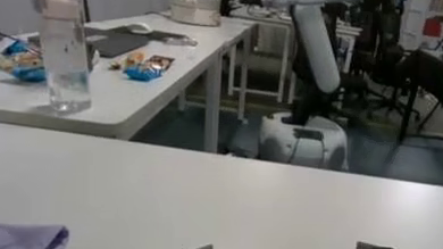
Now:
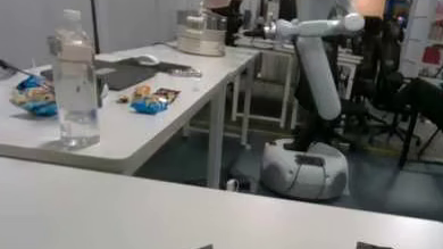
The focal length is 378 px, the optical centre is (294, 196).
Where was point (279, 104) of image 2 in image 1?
[277, 78]
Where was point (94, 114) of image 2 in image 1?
[85, 78]
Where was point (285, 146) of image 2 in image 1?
[283, 119]
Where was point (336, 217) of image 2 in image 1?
[339, 182]
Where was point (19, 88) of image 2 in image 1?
[5, 53]
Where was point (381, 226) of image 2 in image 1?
[384, 191]
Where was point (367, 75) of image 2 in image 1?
[366, 48]
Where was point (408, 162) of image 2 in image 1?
[407, 136]
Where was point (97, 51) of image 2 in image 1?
[87, 19]
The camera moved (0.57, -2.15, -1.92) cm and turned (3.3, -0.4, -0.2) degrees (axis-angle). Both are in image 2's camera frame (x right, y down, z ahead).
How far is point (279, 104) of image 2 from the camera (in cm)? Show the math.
Match in image 1: (277, 78)
Lens distortion: small
Without the rotation = (277, 78) rotated by (-3.3, 0.4, 0.2) degrees = (280, 101)
Shift in y = 101 − 104 = -3 px, too small to triangulate
Estimated depth ≈ 448.9 cm
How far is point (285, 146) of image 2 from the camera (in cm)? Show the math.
Match in image 1: (283, 119)
Lens distortion: small
Without the rotation = (283, 119) rotated by (-3.3, 0.4, 0.2) degrees = (286, 141)
Shift in y = 141 − 146 = -5 px, too small to triangulate
Estimated depth ≈ 248.2 cm
